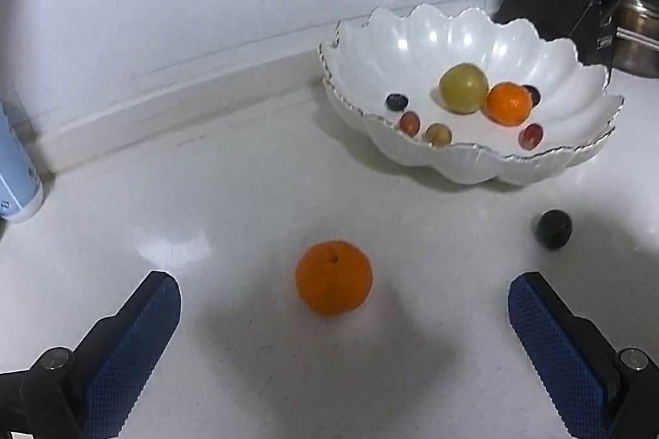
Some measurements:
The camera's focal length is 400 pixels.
Edge to edge, the orange spans 4.6 cm.
Along the camera's viewing axis, the orange is 21.8 cm out.
